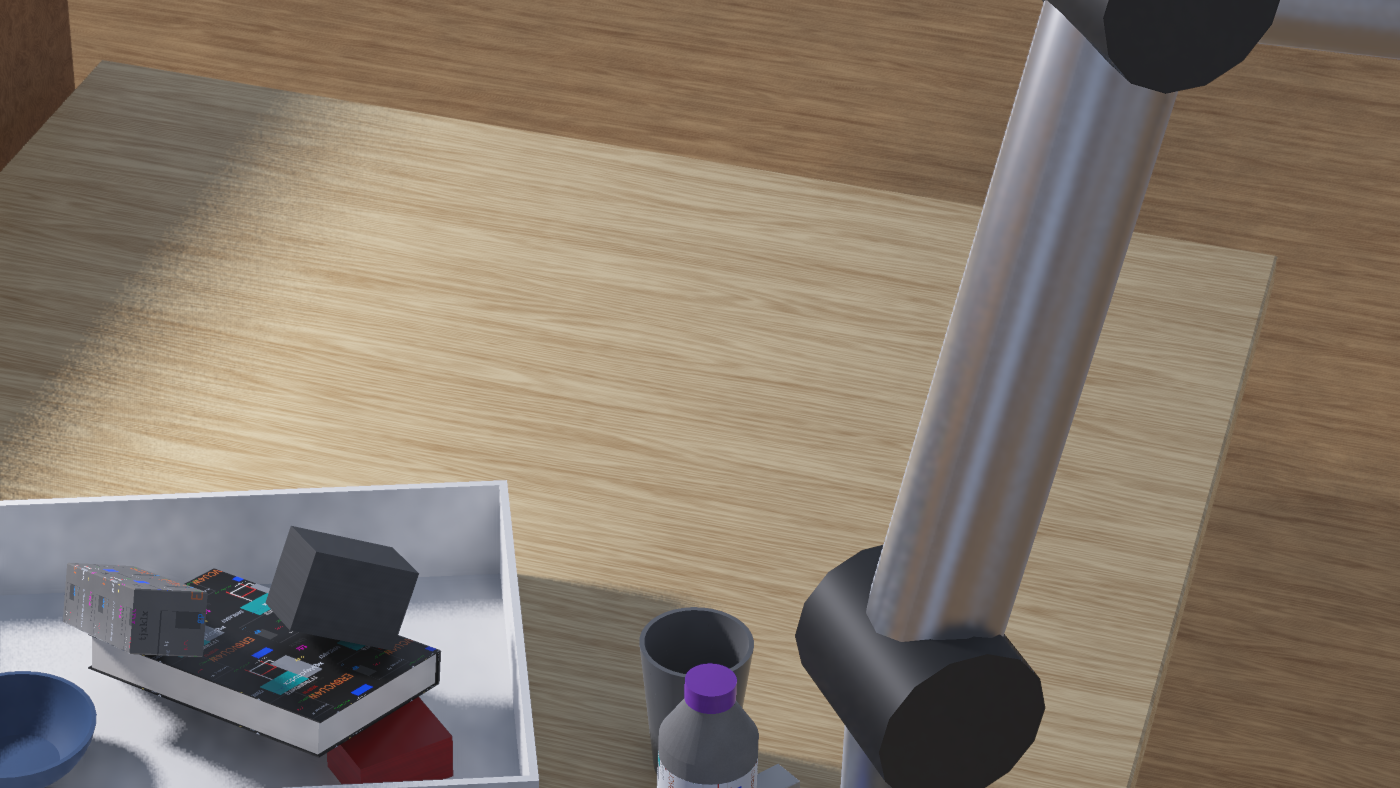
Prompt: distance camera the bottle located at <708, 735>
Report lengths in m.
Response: 1.97 m

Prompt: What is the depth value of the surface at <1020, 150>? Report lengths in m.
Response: 1.73 m

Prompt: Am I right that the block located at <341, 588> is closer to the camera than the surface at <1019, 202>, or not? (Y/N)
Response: N

